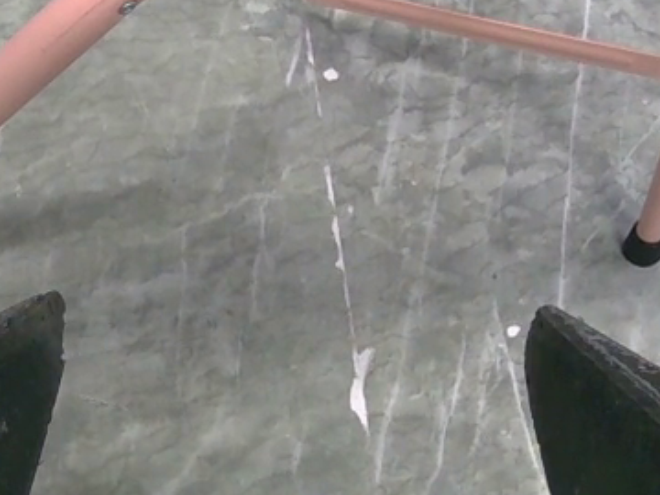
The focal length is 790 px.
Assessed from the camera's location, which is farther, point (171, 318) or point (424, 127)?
point (424, 127)

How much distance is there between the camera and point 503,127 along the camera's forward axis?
389mm

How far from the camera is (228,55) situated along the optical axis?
32.6cm

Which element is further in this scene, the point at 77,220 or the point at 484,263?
the point at 484,263

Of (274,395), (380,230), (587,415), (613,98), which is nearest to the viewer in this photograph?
(587,415)

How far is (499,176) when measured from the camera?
0.38m

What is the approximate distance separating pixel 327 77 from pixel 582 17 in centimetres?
17.5

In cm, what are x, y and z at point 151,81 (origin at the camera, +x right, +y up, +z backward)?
(-7.0, 6.5, -30.7)

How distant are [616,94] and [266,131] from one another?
8.54 inches

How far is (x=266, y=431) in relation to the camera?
0.30 m

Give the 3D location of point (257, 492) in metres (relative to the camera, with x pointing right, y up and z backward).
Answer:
(-0.027, -0.090, -0.294)

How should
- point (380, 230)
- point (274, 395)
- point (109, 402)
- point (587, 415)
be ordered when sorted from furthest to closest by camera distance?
point (380, 230)
point (274, 395)
point (109, 402)
point (587, 415)

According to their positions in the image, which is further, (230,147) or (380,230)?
(380,230)

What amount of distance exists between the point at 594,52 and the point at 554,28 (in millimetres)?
155

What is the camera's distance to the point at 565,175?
0.40 m

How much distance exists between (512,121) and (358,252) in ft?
0.39

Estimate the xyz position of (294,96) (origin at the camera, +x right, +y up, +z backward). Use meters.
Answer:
(-0.015, 0.065, -0.337)

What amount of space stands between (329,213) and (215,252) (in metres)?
0.05

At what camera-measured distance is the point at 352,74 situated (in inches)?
13.91

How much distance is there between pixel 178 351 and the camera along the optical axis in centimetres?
29.1

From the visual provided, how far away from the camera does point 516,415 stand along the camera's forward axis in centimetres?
35.6

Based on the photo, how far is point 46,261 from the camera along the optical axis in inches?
10.84

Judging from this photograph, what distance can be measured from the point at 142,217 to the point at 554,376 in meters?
0.20
